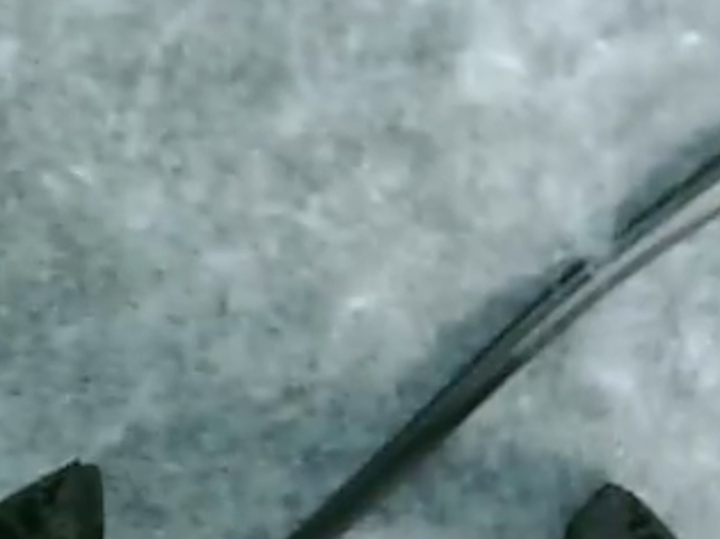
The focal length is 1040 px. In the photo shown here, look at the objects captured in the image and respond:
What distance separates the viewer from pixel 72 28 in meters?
0.124

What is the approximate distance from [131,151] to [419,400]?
0.047 metres

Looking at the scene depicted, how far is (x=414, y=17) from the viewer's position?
0.119 metres

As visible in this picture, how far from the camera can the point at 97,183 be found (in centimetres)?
12.9

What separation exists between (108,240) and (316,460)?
39mm

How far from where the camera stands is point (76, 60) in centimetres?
12.5

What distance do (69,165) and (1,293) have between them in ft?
0.069

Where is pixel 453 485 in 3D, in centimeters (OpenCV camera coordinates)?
(1.2, 2.7, 13.3)

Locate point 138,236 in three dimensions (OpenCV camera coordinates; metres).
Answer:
(-0.028, -0.004, 0.130)

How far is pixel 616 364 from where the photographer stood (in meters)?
0.126

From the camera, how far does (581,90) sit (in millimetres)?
119

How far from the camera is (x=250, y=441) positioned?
0.136 metres

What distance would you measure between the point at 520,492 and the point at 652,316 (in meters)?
0.027

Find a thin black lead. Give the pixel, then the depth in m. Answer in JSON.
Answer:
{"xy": [442, 421], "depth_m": 0.129}

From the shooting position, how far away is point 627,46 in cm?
11.8
